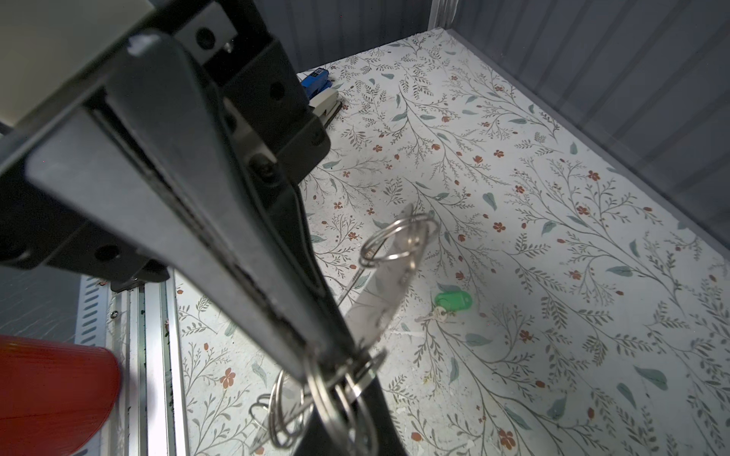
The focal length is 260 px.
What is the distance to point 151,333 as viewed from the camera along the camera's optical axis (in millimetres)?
340

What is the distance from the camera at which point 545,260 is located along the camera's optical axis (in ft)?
1.17

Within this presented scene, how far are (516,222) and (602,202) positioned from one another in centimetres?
14.2

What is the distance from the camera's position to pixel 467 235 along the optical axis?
38.2 centimetres

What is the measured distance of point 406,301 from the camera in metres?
0.34

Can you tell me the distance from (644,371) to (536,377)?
0.12 m

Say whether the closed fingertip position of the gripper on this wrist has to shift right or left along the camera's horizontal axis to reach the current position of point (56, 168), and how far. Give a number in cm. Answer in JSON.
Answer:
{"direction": "left", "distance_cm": 6.4}

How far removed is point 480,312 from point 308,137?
31.8cm

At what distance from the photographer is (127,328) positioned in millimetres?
342

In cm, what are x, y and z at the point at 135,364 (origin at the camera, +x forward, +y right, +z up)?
(32.2, -27.2, -16.9)

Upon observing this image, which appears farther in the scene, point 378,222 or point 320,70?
point 320,70

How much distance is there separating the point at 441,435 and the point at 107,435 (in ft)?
1.22

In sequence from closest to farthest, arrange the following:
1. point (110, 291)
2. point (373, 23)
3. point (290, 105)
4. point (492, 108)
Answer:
1. point (290, 105)
2. point (110, 291)
3. point (492, 108)
4. point (373, 23)

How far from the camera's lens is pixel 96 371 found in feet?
0.95

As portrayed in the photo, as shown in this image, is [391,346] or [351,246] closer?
[391,346]

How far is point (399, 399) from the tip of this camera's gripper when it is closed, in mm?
245

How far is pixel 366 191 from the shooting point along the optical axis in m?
0.43

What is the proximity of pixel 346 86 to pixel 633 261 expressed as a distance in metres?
0.56

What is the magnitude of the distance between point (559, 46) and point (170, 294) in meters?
0.77

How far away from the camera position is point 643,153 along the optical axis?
422 mm

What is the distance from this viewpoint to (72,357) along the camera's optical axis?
27.6 cm

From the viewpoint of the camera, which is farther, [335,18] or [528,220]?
[335,18]

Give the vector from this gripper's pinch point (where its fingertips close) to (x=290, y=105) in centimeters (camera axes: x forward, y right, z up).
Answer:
(1.4, -2.5, 9.6)

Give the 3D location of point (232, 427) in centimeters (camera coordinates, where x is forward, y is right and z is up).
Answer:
(28.6, -13.3, -21.5)

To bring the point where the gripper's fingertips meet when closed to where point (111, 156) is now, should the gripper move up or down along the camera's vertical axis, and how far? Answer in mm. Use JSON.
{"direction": "up", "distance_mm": 64}

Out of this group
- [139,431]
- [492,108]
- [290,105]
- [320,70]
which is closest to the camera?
[290,105]

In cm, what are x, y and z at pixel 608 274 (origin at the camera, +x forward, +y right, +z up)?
(34.3, 34.5, -6.6)
